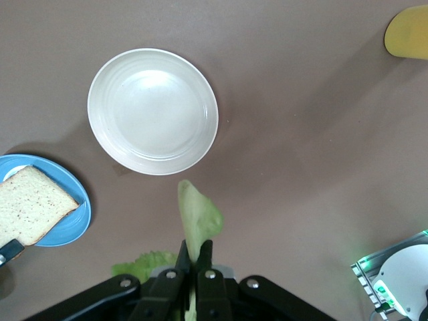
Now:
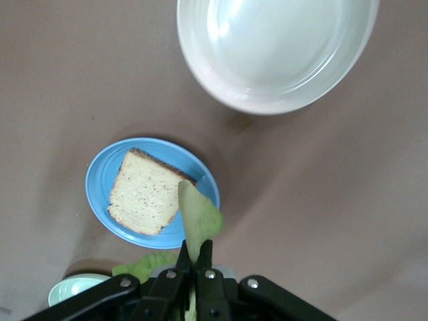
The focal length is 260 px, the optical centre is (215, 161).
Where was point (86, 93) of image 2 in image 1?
[1, 112]
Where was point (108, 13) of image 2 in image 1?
[38, 65]
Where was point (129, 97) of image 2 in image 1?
[39, 126]
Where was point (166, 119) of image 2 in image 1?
[67, 150]
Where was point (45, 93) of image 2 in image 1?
out of view
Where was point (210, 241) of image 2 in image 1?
on the gripper
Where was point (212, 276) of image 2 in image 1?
on the gripper
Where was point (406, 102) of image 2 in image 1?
[236, 189]
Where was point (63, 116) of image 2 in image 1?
out of view
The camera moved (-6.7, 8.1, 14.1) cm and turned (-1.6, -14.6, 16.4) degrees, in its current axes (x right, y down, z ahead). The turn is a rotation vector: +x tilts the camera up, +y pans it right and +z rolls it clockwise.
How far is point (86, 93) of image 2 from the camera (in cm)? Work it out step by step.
Same point in image 1: (1, 112)
Lens distortion: small
With the camera's turn undone = (1, 112) rotated by (1.6, 14.6, -16.4) degrees = (89, 157)
Parallax in y = 157 − 93 = 64 px
Pixels from centre = 157 − 161 = -4 px
Depth = (focal length × move down − pixels from centre × move ahead) ÷ parallax = (260 × 8.1 − (-4) × 14.1) ÷ 64 = (2106 − (-56.4)) ÷ 64 = 2162.4 ÷ 64 = 33.8 cm
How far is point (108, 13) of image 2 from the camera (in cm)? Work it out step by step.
Same point in image 1: (38, 65)
Lens distortion: small
With the camera's turn undone = (38, 65) rotated by (1.6, 14.6, -16.4) degrees = (103, 109)
Parallax in y = 109 − 13 = 96 px
Pixels from centre = 109 − 161 = -52 px
Depth = (focal length × move down − pixels from centre × move ahead) ÷ parallax = (260 × 8.1 − (-52) × 14.1) ÷ 96 = (2106 − (-733.2)) ÷ 96 = 2839.2 ÷ 96 = 29.6 cm
